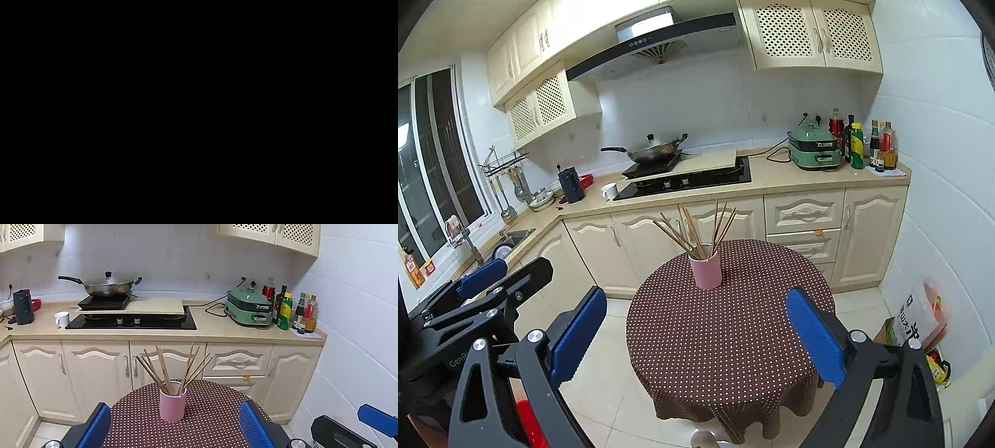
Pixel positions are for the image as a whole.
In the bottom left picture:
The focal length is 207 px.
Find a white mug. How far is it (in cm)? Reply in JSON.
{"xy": [62, 318], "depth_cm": 104.0}
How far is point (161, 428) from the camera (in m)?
0.60
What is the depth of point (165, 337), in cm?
102.4
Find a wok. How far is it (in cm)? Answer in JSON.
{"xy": [107, 286], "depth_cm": 107.2}
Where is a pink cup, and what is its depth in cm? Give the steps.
Position in the image: (172, 405)
Edge pixels: (159, 405), (184, 405)
Span in pixels = 184 - 159 = 25 px
True span ~ 7.7 cm
Distance from the camera = focal length * true span / span in pixels = 207 * 7.7 / 25 = 63.8 cm
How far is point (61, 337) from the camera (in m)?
0.99
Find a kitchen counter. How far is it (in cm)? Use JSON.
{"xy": [241, 332], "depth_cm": 110.1}
